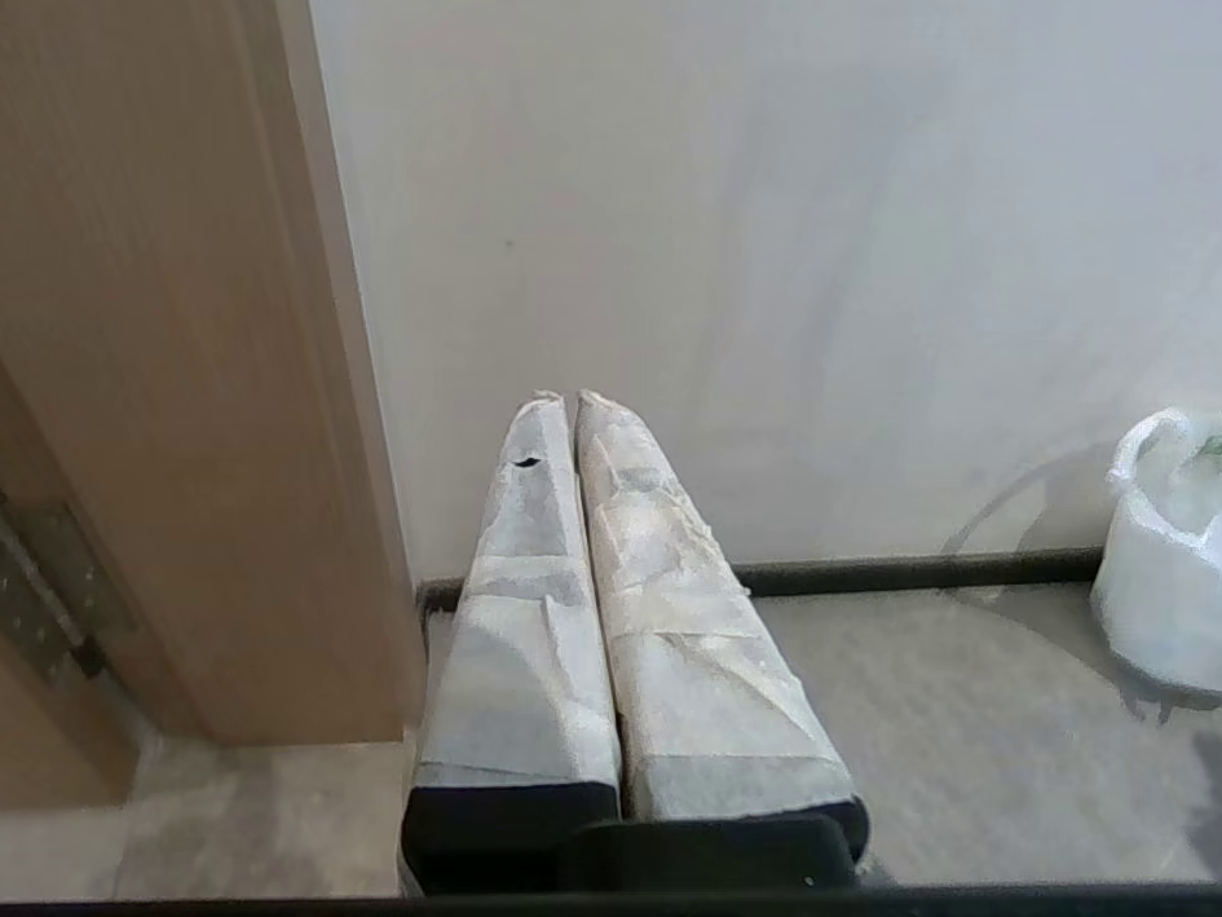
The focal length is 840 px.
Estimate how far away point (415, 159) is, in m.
0.56
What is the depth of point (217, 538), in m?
0.59
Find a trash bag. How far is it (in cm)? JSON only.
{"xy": [1207, 569], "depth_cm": 66.5}
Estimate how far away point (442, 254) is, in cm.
61.7
